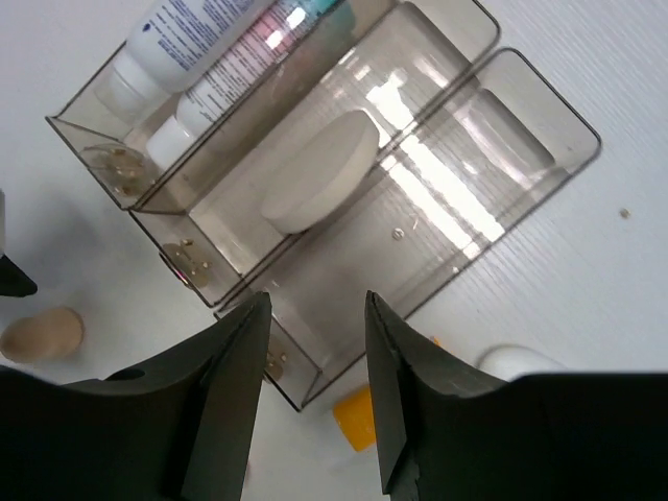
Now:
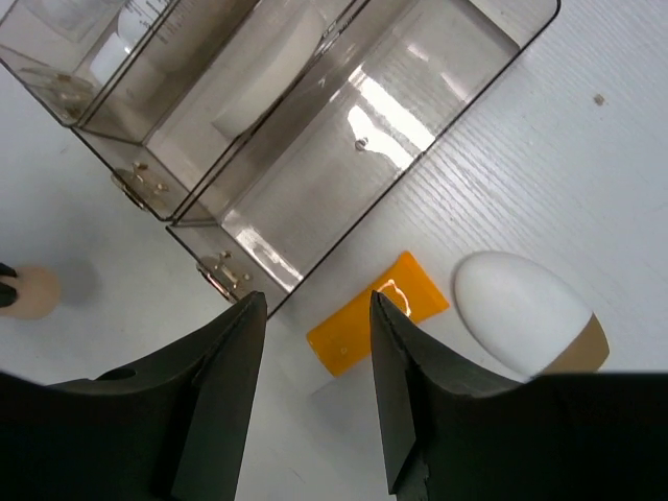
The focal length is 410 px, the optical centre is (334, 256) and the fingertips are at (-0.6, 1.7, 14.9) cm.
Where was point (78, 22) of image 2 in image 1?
[142, 111]
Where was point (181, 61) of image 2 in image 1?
[233, 144]
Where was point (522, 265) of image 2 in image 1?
[542, 363]
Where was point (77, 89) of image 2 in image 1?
[131, 163]
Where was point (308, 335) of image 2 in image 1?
[335, 411]
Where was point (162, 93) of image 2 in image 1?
[210, 168]
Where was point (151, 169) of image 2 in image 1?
[197, 245]
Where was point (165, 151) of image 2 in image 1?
[207, 221]
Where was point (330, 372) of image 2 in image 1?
[352, 446]
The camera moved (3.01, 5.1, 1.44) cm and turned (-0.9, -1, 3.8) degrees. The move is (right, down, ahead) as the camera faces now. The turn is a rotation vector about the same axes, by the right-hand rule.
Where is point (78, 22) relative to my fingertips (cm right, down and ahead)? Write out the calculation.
Match in image 1: (142, 111)
Lens distortion: small
Without the rotation = (142, 111) rotated by (0.9, 1, -3.8) degrees = (140, 118)
Parallax in y = 118 - 22 = 96 px
Pixels from centre = 118 - 256 = -138 px
Depth = (focal length · move down - pixels from centre · move ahead) / parallax = (410 · 5.1 - (-138) · 1.44) / 96 = (2091 - (-198.72)) / 96 = 2289.72 / 96 = 23.9 cm
Right of the camera ≈ -15.1 cm
Down from the camera ≈ -13.9 cm
From the fingertips = (right, down, depth) - fingertips = (-15.1, -13.9, 23.9) - (-0.6, 1.7, 14.9) = (-14.5, -15.6, 9.0) cm
Between the fingers? no
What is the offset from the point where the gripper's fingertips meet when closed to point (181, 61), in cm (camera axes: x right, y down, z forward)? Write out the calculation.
Match in image 1: (233, 144)
Lens distortion: small
Without the rotation = (233, 144) rotated by (0.9, 1, -3.8) degrees = (233, 144)
Parallax in y = 144 - 61 = 83 px
Pixels from centre = 144 - 256 = -112 px
Depth = (focal length · move down - pixels from centre · move ahead) / parallax = (410 · 5.1 - (-112) · 1.44) / 83 = (2091 - (-161.28)) / 83 = 2252.28 / 83 = 27.1 cm
Right of the camera ≈ -10.3 cm
Down from the camera ≈ -13.1 cm
From the fingertips = (right, down, depth) - fingertips = (-10.3, -13.1, 27.1) - (-0.6, 1.7, 14.9) = (-9.7, -14.8, 12.2) cm
Between the fingers? no
